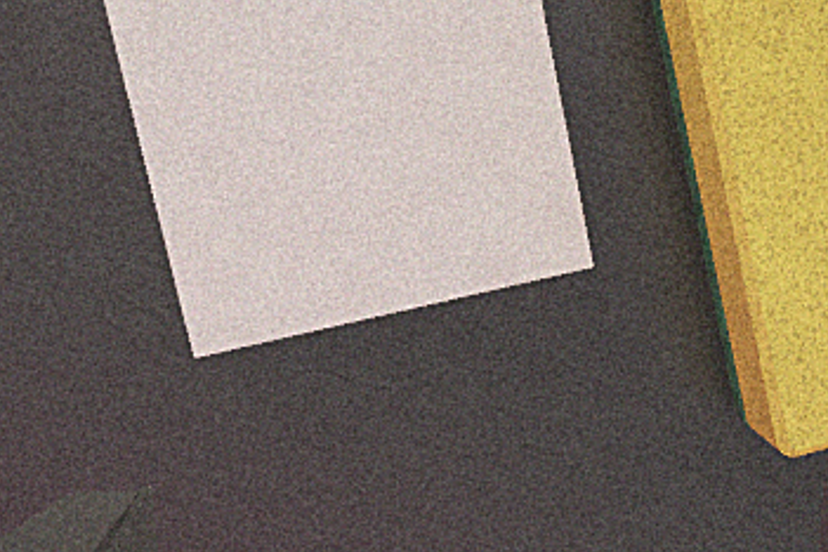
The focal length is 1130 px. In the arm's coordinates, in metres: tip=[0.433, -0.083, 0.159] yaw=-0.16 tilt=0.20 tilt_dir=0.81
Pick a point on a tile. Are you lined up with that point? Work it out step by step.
Tile: pixel (345, 104)
Spot straight below the gripper: (416, 305)
Error right in the picture ≈ -0.014 m
Error up in the picture ≈ 0.043 m
Picture right, in the arm's axes = (cos(yaw), sin(yaw)) = (cos(-0.16), sin(-0.16)) = (0.987, -0.159)
Picture up, in the arm's axes = (-sin(yaw), cos(yaw)) = (0.159, 0.987)
Move = error right × picture right + error up × picture up = -0.014 × (0.987, -0.159) + 0.043 × (0.159, 0.987) = (-0.007, 0.045) m
Goal = tip + move = (0.433, -0.083) + (-0.007, 0.045) = (0.426, -0.038) m
Distance to move = √((-0.007)² + 0.045²) = 0.046 m
Lined up (within 0.02 m)? 0.046 ≥ 0.02, so no
